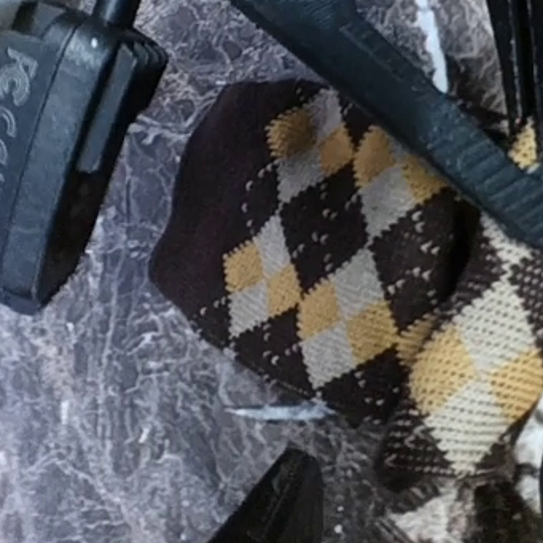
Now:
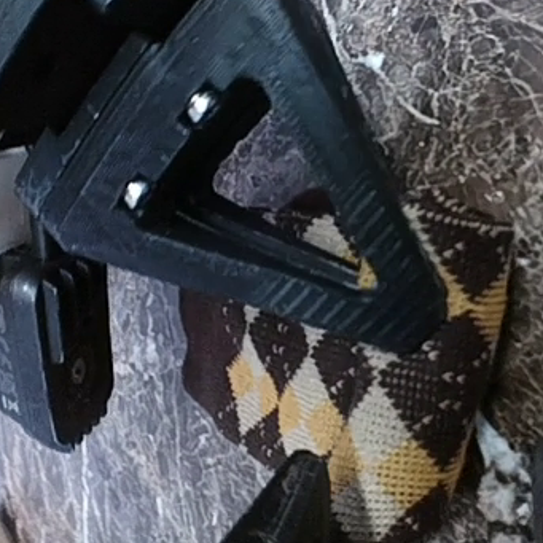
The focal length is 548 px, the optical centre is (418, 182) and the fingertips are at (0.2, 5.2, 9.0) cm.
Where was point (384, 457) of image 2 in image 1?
[502, 363]
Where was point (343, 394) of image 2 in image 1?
[402, 295]
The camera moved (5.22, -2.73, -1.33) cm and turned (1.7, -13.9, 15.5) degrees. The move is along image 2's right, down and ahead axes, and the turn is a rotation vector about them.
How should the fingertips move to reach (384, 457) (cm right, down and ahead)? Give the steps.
Match in image 1: (502, 363)
Lens distortion: large, but it has little effect on this depth
Corrected for the turn = (502, 363) rotated by (-1.7, 13.9, -15.5) degrees = (700, 346)
Shift in x = 700 − 384 = 316 px
Pixels from centre = 700 − 418 = 282 px
Depth = (focal length × move right − pixels from centre × move ahead) ÷ shift = (548 × 5.22 − 282 × (-1.33)) ÷ 316 = (2860.56 − (-375.06)) ÷ 316 = 3235.62 ÷ 316 = 10.2 cm
Right of the camera ≈ -0.7 cm
Down from the camera ≈ 5.6 cm
From the fingertips = (right, down, depth) − fingertips = (-0.7, 5.6, 10.2) − (0.2, 5.2, 9.0) = (-0.9, 0.4, 1.2) cm
Between the fingers? maybe
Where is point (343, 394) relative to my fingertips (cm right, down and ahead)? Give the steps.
Match in image 1: (402, 295)
Lens distortion: large, but it has little effect on this depth
Corrected for the turn = (402, 295) rotated by (-1.7, 13.9, -15.5) degrees = (570, 297)
Shift in x = 570 − 343 = 227 px
Pixels from centre = 570 − 418 = 152 px
Depth = (focal length × move right − pixels from centre × move ahead) ÷ shift = (548 × 5.22 − 152 × (-1.33)) ÷ 227 = (2860.56 − (-202.16)) ÷ 227 = 3062.72 ÷ 227 = 13.5 cm
Right of the camera ≈ -2.0 cm
Down from the camera ≈ 5.5 cm
From the fingertips = (right, down, depth) − fingertips = (-2.0, 5.5, 13.5) − (0.2, 5.2, 9.0) = (-2.2, 0.3, 4.5) cm
Between the fingers? no
